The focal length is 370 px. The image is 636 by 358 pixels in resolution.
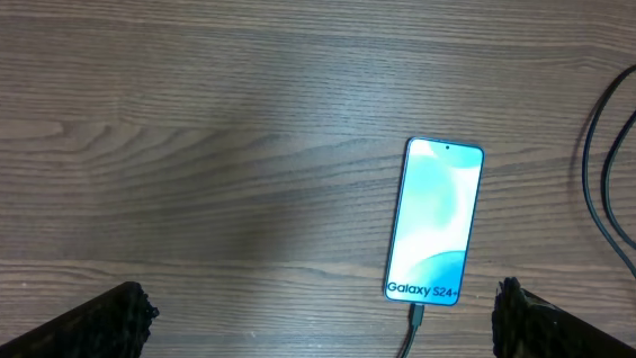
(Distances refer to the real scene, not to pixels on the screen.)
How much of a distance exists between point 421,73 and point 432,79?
0.01m

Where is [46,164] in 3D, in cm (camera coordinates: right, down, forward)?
(-23.8, -1.2, 32.3)

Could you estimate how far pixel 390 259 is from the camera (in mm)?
349

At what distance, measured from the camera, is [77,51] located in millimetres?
315

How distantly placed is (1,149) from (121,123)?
0.337 ft

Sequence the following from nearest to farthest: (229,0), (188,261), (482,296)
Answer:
(229,0), (188,261), (482,296)

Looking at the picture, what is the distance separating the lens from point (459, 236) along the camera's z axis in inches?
13.73

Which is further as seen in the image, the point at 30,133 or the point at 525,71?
the point at 525,71

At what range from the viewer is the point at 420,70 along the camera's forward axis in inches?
13.30

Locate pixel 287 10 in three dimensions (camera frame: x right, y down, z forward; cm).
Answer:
(-2.7, -15.0, 32.4)

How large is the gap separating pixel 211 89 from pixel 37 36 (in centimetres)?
15.0

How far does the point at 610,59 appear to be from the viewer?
350 mm

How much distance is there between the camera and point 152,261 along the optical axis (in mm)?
339

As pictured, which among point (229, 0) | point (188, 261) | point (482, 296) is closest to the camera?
point (229, 0)

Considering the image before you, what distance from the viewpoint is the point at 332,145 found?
34.0 cm

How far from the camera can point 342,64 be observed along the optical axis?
332 mm

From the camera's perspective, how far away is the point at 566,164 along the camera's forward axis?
14.12 inches

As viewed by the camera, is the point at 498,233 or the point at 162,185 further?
the point at 498,233

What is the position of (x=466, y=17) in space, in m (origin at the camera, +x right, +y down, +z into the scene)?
(0.139, -0.152, 0.336)

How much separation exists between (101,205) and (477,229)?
0.35 metres

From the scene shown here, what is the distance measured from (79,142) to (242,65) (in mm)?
158

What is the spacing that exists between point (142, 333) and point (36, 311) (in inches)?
12.98
